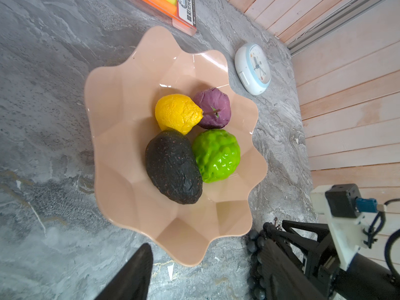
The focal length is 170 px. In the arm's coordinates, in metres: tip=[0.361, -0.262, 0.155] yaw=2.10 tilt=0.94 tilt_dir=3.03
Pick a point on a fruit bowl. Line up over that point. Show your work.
Fruit bowl: pixel (116, 109)
Spot straight below the gripper: (147, 230)
Offset right in the image ≈ -0.036 m
Offset up in the image ≈ 0.110 m
Image right, in the arm's axes = (cos(yaw), sin(yaw)) = (cos(2.10), sin(2.10)) = (-0.505, 0.863)
Image up, in the arm's axes = (-sin(yaw), cos(yaw)) = (-0.863, -0.505)
Move = offset right × image right + offset up × image up = -0.036 × (-0.505, 0.863) + 0.110 × (-0.863, -0.505) = (-0.077, -0.087) m
Target = tip + move = (0.361, -0.262) + (-0.077, -0.087) = (0.284, -0.349) m
Length of the move = √((-0.077)² + (-0.087)²) = 0.116 m
Lined up already (within 0.02 m)? 0.116 ≥ 0.02, so no
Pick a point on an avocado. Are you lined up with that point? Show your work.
Avocado: pixel (173, 166)
Spot straight below the gripper: (147, 230)
Offset right in the image ≈ 0.021 m
Offset up in the image ≈ 0.057 m
Image right, in the arm's axes = (cos(yaw), sin(yaw)) = (cos(2.10), sin(2.10)) = (-0.505, 0.863)
Image up, in the arm's axes = (-sin(yaw), cos(yaw)) = (-0.863, -0.505)
Move = offset right × image right + offset up × image up = 0.021 × (-0.505, 0.863) + 0.057 × (-0.863, -0.505) = (-0.060, -0.011) m
Target = tip + move = (0.361, -0.262) + (-0.060, -0.011) = (0.301, -0.273) m
Length of the move = √((-0.060)² + (-0.011)²) = 0.061 m
Lined up (within 0.02 m)? 0.061 ≥ 0.02, so no
